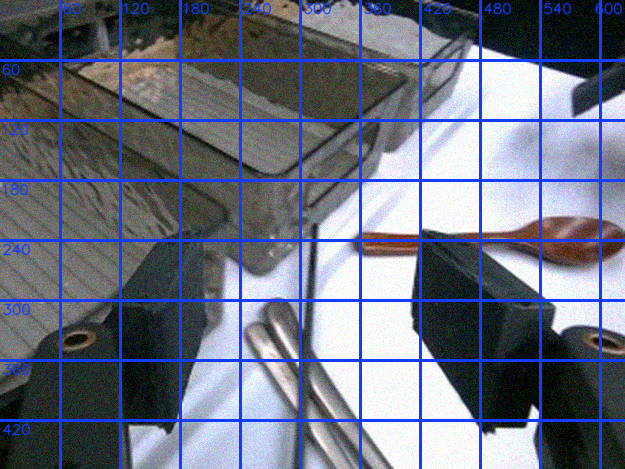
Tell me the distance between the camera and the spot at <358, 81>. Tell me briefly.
13.0 inches, roughly.
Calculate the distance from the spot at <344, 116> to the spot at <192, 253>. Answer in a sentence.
I get 11.5 inches.
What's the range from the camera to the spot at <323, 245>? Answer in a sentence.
I'd estimate 11.0 inches.
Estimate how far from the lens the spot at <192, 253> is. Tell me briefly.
About 3.5 inches from the camera.
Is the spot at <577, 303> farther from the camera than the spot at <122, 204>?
Yep.
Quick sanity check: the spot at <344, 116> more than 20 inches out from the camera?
Nope.
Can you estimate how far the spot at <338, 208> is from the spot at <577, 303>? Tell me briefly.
Estimated: 6.3 inches.
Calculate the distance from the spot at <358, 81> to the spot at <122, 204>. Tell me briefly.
Roughly 7.9 inches.
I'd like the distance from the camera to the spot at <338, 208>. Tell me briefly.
Approximately 12.1 inches.
